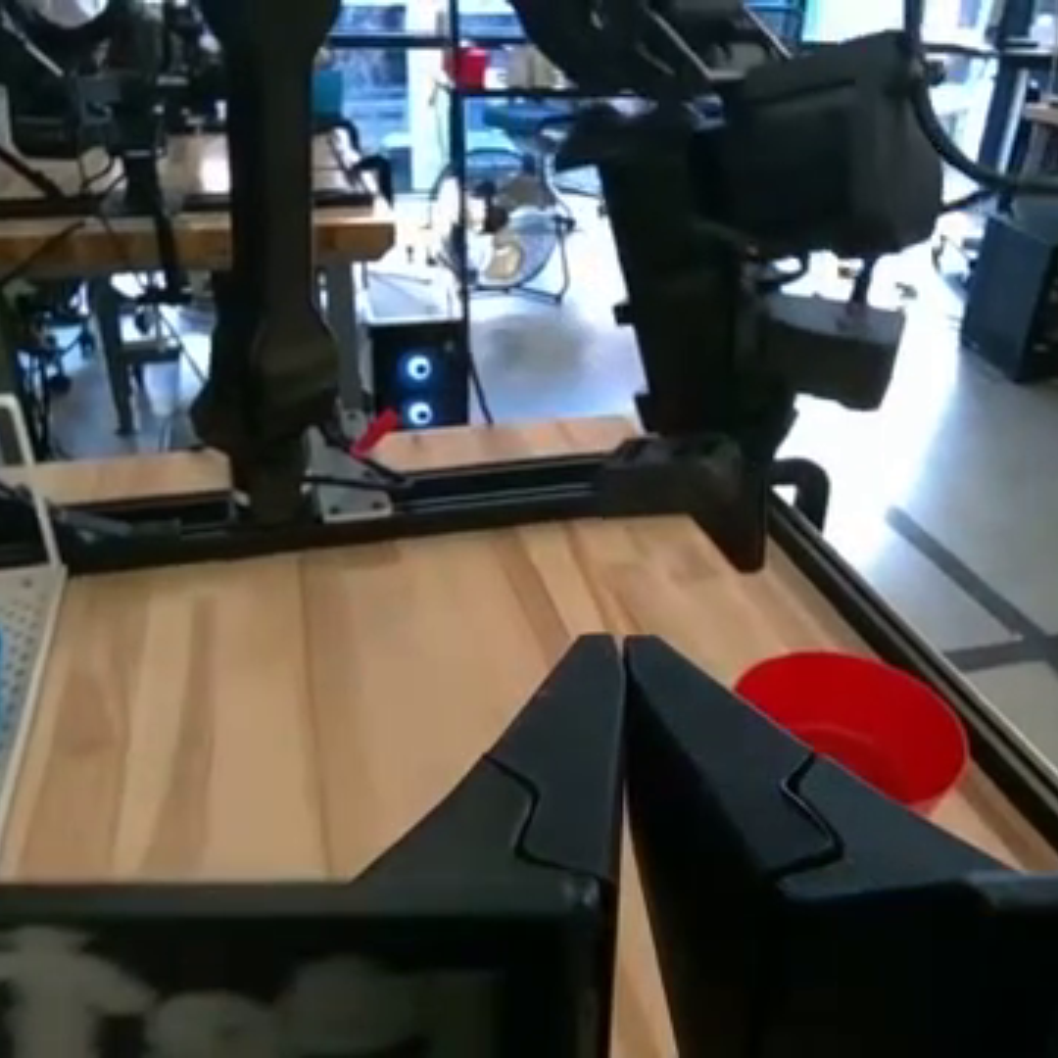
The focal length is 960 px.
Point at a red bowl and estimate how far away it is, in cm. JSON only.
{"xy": [865, 715], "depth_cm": 52.8}
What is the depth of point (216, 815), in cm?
48.1
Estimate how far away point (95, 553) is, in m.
0.663
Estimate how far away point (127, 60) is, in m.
1.625
